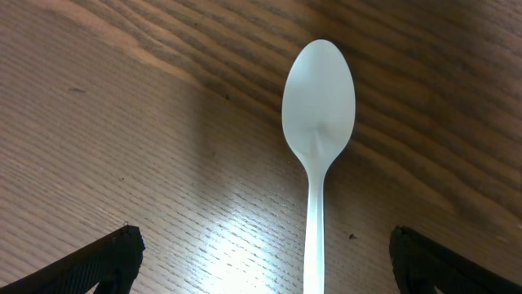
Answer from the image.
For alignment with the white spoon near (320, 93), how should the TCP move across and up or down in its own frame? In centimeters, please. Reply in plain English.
To center the white spoon near (320, 93) on the tool axis, the gripper moves 3.1 centimeters to the right and 3.6 centimeters up.
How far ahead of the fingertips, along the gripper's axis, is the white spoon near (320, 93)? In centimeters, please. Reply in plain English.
The approach depth from the fingertips to the white spoon near (320, 93) is about 6.8 centimeters.
